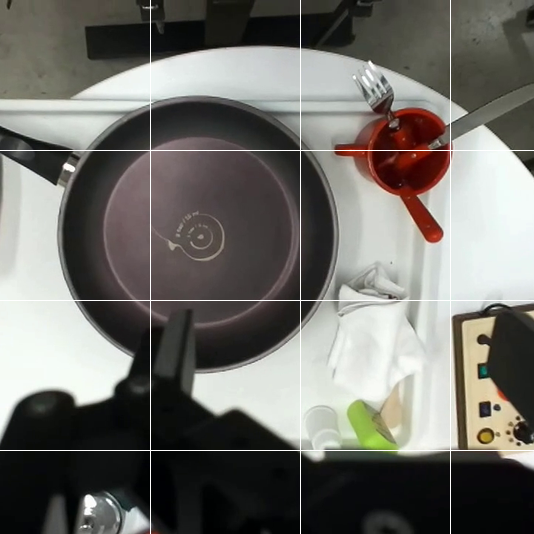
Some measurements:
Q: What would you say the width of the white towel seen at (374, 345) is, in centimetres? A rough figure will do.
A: approx. 12 cm
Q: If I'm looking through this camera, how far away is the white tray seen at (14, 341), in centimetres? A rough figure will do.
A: approx. 68 cm
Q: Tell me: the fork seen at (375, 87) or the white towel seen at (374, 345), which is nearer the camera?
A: the fork
